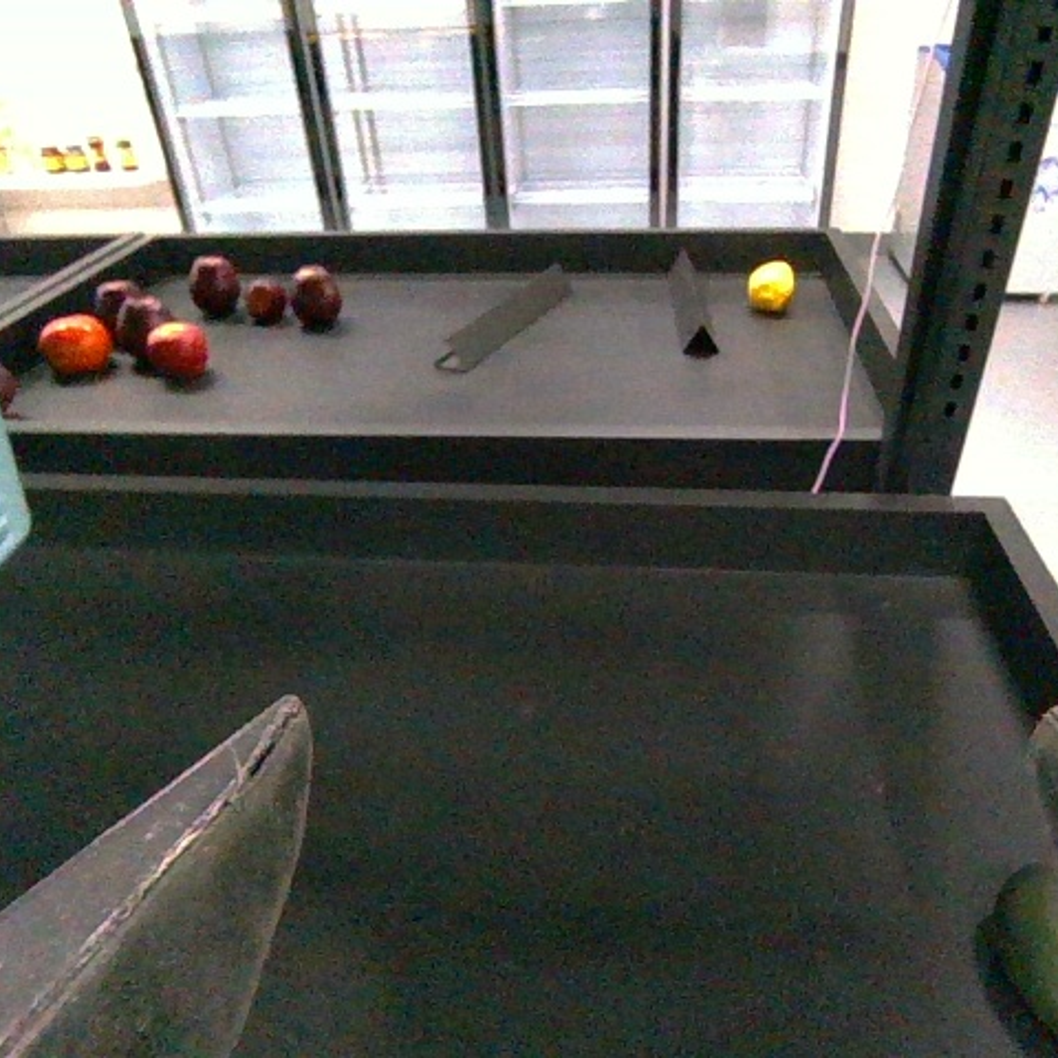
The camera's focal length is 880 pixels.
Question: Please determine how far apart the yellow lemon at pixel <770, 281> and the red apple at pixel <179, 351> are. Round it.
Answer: Approximately 0.8 m.

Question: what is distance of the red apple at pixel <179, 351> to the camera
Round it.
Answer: Approximately 1.1 m.

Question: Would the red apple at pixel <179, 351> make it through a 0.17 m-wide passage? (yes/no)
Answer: Yes.

